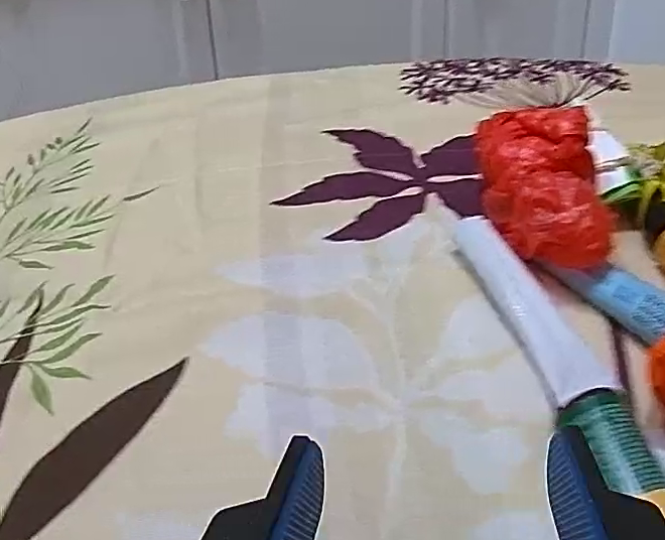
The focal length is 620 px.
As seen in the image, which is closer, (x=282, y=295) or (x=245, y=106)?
(x=282, y=295)

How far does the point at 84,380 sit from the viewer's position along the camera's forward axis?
0.214 meters

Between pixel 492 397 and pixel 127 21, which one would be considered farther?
pixel 127 21

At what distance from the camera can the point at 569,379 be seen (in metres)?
0.191

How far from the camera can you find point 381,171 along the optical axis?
1.035ft

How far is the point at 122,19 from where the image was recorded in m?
1.037

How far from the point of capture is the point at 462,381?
20.0 centimetres

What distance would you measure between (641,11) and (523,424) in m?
1.107

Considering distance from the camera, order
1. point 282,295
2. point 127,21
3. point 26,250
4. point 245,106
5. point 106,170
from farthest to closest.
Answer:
point 127,21 > point 245,106 > point 106,170 > point 26,250 > point 282,295

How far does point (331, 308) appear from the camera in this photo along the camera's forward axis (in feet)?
0.768

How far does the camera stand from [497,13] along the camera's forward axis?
110.5cm

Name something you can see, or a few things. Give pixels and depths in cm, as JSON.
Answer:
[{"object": "green bottle", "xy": [618, 458], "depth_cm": 14.6}]

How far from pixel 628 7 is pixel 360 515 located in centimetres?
119.6

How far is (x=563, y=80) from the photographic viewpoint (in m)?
0.405

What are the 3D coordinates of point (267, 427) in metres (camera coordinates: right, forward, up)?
(-0.021, 0.192, -0.050)

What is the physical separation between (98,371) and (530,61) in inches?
14.86

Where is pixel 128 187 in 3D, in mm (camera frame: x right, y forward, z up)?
(-114, 330, 46)

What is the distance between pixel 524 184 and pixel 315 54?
98.0 cm
